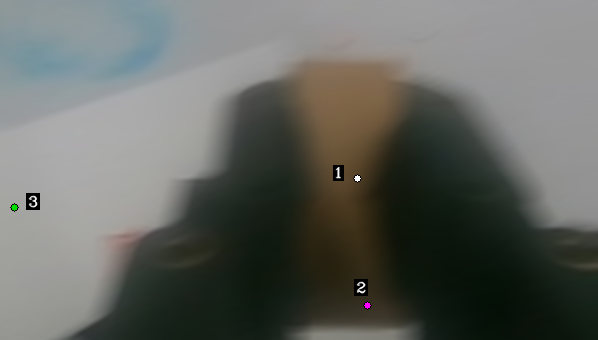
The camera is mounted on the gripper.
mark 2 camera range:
93 mm
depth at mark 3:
201 mm
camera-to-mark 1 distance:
94 mm
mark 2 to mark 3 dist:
141 mm
